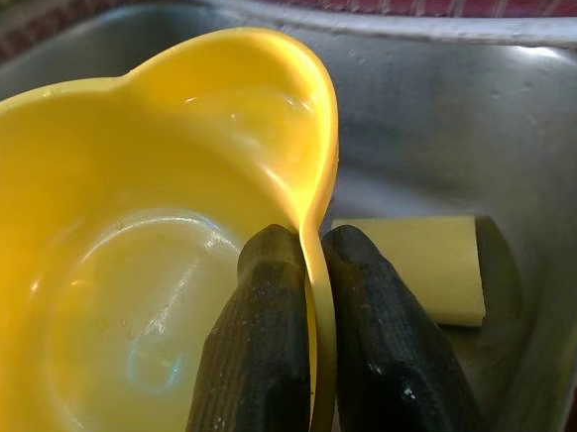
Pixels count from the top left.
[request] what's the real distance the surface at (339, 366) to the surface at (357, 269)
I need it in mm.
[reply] I'd say 17 millimetres.
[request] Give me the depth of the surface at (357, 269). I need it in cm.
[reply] It's about 7.1 centimetres away.
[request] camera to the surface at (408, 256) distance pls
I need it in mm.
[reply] Estimated at 246 millimetres.
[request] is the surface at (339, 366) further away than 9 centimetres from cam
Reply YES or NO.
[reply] NO
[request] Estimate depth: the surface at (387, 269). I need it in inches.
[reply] The depth is 2.8 inches.
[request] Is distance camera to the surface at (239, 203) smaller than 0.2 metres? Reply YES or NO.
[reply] YES
